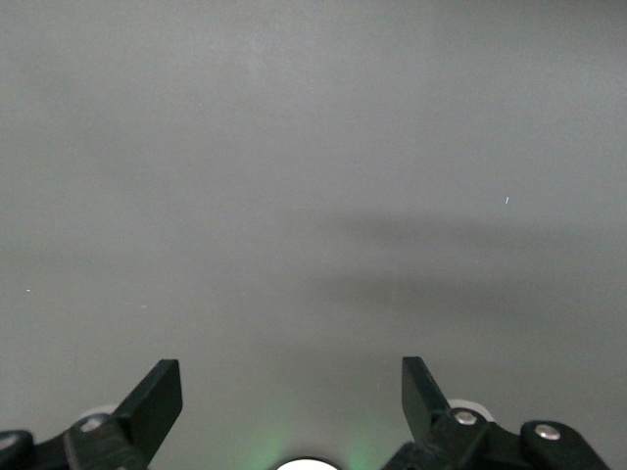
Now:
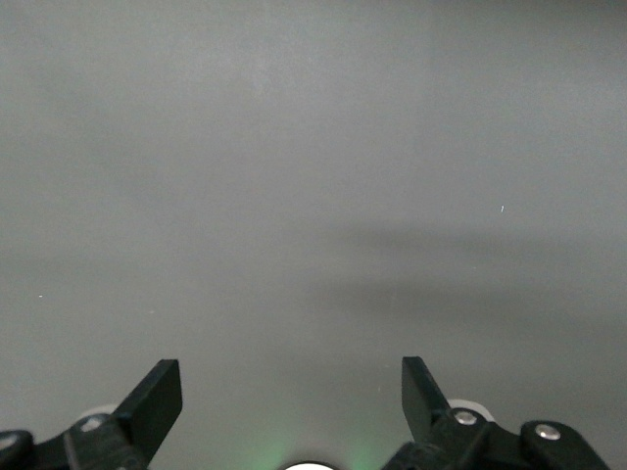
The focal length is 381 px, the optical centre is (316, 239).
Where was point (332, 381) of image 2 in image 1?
[330, 377]
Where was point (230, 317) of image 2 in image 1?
[225, 312]
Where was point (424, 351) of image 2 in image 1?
[425, 347]
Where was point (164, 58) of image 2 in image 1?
[152, 40]
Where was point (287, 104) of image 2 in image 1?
[283, 89]
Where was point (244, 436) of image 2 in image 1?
[240, 432]
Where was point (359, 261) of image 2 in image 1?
[358, 255]
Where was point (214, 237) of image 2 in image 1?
[207, 229]
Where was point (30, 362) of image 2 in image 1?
[19, 359]
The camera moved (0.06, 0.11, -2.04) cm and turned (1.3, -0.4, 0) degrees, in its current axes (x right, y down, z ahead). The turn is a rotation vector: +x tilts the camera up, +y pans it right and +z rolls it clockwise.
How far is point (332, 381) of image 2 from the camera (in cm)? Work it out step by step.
Same point in image 1: (330, 377)
Lens distortion: small
Without the rotation = (330, 377) rotated by (-1.3, 0.4, 0) degrees = (333, 387)
Shift in y = 387 - 381 = 6 px, too small to triangulate
Estimated depth ~ 61.3 cm
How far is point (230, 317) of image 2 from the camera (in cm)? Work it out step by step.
Same point in image 1: (225, 312)
Lens distortion: small
Without the rotation = (225, 312) rotated by (-1.3, 0.4, 0) degrees = (227, 321)
Shift in y = 321 - 317 = 4 px, too small to triangulate
Estimated depth ~ 59.6 cm
